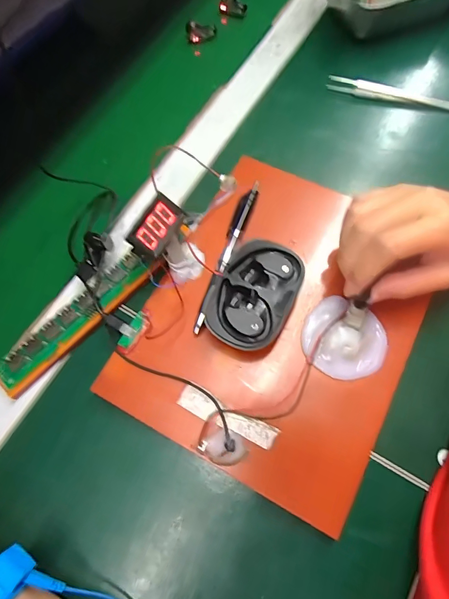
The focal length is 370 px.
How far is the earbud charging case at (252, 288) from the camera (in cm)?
29.2
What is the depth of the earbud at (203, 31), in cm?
44.1
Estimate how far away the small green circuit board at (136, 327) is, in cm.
30.0
